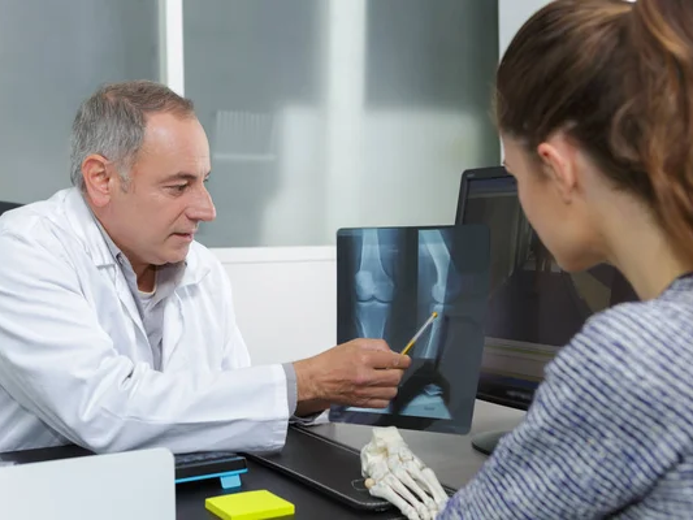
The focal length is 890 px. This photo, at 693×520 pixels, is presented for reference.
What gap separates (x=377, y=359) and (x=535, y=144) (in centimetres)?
57

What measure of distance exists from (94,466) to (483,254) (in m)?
0.61

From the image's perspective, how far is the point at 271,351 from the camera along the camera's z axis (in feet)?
9.25

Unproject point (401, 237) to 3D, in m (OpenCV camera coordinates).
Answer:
(0.08, -0.03, 1.29)

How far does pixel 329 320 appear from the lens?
2.95m

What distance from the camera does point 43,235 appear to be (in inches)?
56.4

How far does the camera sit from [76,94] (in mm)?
2518

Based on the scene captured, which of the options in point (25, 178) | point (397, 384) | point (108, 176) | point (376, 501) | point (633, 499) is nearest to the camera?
point (633, 499)

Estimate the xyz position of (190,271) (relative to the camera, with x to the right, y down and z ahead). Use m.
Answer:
(-0.29, 0.02, 1.67)

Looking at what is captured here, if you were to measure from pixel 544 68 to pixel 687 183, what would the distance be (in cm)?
15

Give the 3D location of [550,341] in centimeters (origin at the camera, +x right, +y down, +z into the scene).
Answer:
(30, 12, 130)

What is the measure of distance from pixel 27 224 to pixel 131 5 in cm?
135

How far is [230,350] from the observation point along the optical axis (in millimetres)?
1732

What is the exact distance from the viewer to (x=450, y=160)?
10.5ft

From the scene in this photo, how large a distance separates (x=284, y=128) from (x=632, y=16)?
2.24 meters

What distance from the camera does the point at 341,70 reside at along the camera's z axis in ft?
9.68

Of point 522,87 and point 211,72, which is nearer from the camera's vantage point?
point 522,87

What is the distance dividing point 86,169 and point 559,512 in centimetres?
116

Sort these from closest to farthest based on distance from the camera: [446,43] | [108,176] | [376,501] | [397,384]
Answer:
[376,501], [397,384], [108,176], [446,43]

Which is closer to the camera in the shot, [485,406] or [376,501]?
[376,501]

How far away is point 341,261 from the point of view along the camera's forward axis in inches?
52.0

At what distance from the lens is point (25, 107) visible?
2.45 m

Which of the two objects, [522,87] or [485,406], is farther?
[485,406]
